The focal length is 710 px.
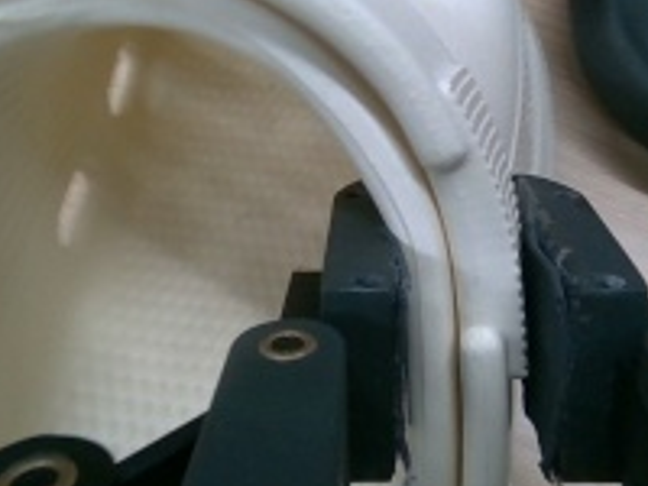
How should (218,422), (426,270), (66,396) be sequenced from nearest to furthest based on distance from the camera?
(218,422)
(426,270)
(66,396)

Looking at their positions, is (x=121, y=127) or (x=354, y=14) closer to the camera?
(x=354, y=14)

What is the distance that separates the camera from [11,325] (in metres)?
0.127

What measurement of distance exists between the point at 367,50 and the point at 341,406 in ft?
0.124

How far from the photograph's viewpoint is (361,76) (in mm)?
80

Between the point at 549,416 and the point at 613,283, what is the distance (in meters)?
0.018

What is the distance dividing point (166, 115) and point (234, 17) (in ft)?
0.301

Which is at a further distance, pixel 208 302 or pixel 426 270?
pixel 208 302

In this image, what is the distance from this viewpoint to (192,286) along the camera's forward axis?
0.169 m

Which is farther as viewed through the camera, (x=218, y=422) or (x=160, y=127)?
(x=160, y=127)

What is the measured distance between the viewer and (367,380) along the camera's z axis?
80 mm

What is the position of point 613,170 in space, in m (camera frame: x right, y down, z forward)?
(0.074, -0.018, 0.171)

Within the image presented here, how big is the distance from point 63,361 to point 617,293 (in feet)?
0.382

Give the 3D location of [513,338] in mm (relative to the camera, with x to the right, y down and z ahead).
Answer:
(23, 11, 84)

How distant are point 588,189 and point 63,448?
0.142m

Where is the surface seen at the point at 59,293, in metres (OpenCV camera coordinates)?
(-0.052, 0.010, 0.147)

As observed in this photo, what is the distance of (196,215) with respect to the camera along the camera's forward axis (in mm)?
171

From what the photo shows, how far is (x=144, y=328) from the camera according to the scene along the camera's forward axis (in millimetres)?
164

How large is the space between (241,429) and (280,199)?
0.375 ft

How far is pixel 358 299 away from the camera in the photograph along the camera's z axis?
0.255ft

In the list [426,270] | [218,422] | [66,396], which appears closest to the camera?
[218,422]

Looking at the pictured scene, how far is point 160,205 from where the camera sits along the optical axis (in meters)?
0.170

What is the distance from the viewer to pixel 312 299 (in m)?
0.087
